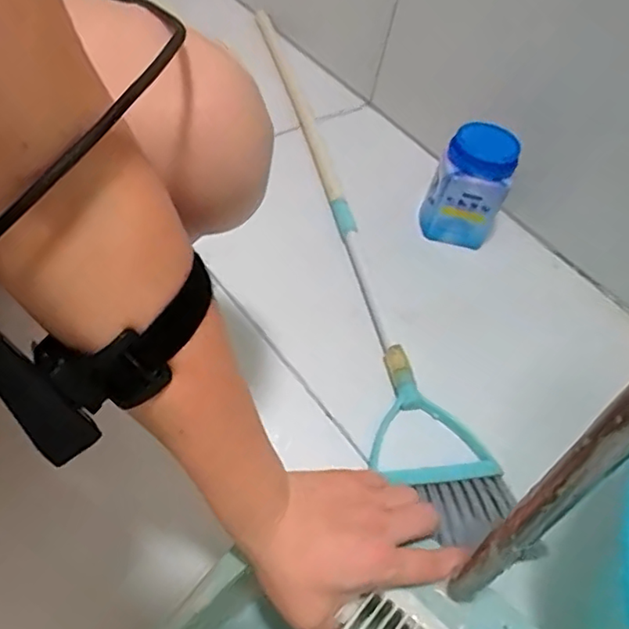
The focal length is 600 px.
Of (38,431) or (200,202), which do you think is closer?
(38,431)

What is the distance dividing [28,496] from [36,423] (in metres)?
0.185

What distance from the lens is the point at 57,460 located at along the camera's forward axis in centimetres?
29.3

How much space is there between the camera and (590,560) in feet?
2.026

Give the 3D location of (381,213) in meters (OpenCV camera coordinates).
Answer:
(0.104, -0.158, 0.981)

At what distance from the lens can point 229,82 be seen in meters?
0.315

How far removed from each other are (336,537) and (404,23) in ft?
2.290

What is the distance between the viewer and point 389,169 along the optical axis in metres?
0.928

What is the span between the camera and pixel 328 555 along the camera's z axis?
342 mm

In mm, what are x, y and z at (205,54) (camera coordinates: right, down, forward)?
(-56, -132, 313)

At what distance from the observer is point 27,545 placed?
0.422 meters

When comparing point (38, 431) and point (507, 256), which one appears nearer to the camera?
point (38, 431)

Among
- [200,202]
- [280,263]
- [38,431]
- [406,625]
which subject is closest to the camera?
[38,431]

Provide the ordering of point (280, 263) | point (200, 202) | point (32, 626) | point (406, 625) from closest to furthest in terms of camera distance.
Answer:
point (200, 202) → point (406, 625) → point (32, 626) → point (280, 263)

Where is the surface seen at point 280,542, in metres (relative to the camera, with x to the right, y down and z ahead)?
(-0.020, 0.132, 0.335)

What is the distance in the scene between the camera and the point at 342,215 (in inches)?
28.61

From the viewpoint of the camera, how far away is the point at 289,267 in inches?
31.64

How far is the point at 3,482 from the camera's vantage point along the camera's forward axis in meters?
0.427

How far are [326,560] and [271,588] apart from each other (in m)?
0.037

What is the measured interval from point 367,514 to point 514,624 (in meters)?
0.113

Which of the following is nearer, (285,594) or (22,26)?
(22,26)

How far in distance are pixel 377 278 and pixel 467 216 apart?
29.1 centimetres

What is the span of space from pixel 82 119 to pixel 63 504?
1.055 ft
